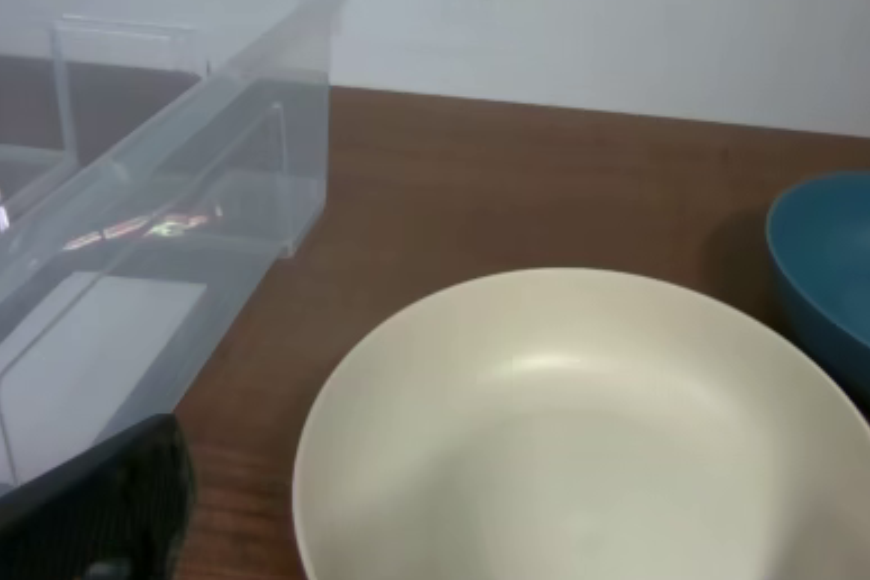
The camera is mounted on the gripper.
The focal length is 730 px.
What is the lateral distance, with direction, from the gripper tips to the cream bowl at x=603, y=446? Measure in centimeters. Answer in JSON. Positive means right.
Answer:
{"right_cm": 2.5}
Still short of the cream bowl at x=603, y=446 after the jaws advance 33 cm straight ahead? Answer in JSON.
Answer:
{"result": false}
